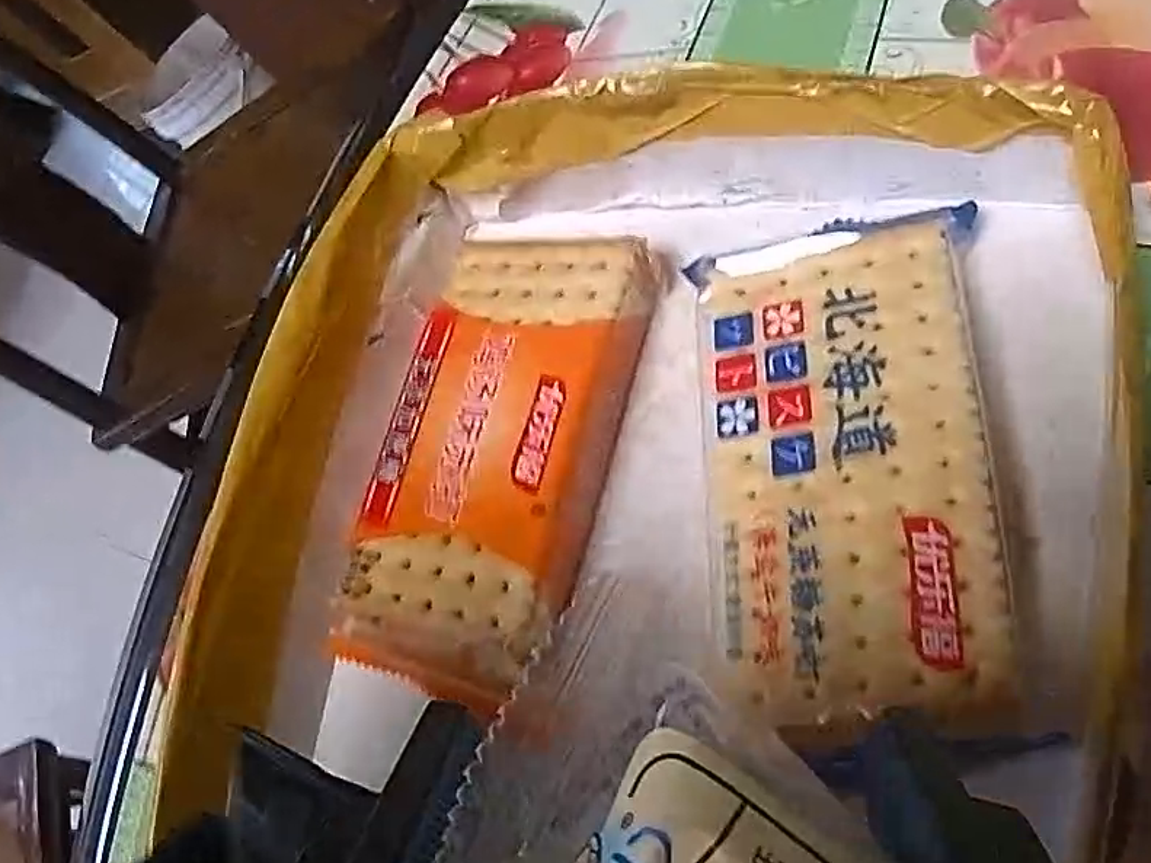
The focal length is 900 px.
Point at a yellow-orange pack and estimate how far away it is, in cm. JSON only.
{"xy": [495, 451], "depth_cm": 19.5}
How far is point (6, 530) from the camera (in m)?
1.75
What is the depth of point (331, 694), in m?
0.22
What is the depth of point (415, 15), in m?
0.84
